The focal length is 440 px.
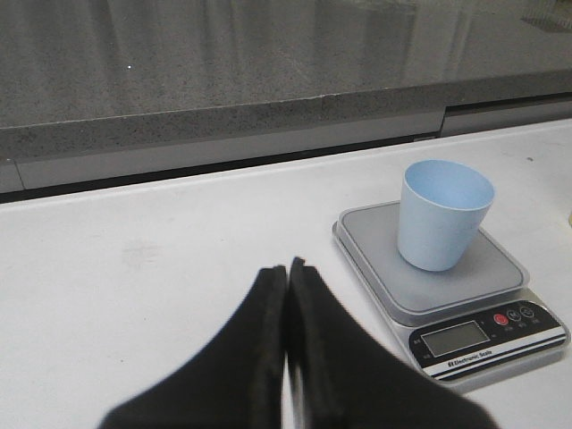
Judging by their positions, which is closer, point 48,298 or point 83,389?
point 83,389

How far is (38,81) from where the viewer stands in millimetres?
578

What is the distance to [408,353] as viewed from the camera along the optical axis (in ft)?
1.18

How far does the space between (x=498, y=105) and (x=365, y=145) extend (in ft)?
0.79

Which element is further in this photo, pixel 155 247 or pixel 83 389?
pixel 155 247

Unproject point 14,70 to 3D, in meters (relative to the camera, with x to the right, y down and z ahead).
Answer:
(-0.373, -0.171, 0.606)

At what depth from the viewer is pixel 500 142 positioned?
2.262 feet

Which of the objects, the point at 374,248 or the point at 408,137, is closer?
the point at 374,248

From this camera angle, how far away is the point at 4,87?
22.07 inches

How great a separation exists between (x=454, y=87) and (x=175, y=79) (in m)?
0.40

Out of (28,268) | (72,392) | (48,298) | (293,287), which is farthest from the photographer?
(28,268)

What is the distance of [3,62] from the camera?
0.63 m

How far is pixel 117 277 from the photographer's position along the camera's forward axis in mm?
436

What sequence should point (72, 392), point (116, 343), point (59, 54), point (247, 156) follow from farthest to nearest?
1. point (59, 54)
2. point (247, 156)
3. point (116, 343)
4. point (72, 392)

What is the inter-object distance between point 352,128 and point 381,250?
0.26 metres

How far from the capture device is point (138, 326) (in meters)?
0.39

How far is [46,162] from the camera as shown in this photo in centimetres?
52.2

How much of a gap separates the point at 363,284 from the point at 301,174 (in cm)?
21.5

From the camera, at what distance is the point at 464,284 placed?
0.40 meters

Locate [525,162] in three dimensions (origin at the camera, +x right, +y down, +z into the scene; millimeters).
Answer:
(347, -47, 641)

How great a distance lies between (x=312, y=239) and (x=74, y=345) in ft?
0.83

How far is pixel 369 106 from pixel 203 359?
57.1cm

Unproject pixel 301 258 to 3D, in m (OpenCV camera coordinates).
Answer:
(0.016, 0.067, 0.461)
